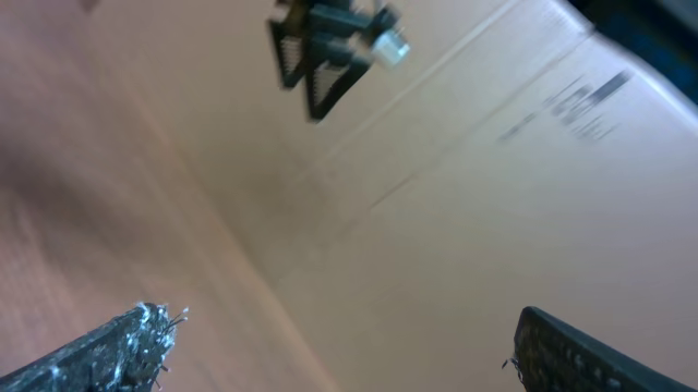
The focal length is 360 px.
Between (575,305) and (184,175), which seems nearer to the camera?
(575,305)

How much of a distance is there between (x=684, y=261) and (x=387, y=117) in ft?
1.741

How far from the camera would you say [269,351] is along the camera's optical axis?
558 mm

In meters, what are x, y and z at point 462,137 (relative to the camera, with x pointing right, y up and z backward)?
(0.215, 0.104, -0.647)

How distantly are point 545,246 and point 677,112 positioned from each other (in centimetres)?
29.9

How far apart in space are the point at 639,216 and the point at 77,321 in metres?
0.773

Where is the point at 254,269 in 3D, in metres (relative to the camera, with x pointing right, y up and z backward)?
(-0.180, -0.149, -0.698)

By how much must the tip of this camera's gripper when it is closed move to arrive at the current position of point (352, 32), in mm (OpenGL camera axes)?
(7, 182, -224)

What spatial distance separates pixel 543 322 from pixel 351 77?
0.286 meters

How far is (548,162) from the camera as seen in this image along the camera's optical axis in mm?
609

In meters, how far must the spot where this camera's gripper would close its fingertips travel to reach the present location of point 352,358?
0.618

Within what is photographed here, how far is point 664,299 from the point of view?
1.795ft

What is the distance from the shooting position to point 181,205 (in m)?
0.628

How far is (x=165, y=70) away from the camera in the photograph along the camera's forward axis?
0.808 meters

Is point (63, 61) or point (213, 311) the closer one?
point (213, 311)

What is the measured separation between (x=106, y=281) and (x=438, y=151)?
21.35 inches

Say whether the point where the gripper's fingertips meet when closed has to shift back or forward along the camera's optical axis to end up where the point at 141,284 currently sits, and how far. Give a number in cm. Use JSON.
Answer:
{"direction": "forward", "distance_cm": 33.6}

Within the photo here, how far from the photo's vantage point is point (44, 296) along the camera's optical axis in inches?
12.83

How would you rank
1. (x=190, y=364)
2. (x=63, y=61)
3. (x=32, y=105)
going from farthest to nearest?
(x=63, y=61) → (x=32, y=105) → (x=190, y=364)

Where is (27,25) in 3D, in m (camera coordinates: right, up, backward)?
(-0.543, 0.289, -0.600)

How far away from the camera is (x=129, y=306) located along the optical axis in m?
0.395

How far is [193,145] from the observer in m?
0.769

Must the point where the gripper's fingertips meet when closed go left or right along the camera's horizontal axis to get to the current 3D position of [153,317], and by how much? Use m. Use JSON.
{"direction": "left", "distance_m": 0.047}

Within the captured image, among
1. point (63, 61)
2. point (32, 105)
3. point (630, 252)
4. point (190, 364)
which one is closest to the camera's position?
point (190, 364)

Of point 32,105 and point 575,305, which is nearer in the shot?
point 32,105

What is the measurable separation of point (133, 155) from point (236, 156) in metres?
0.194

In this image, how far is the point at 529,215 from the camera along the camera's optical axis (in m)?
0.608
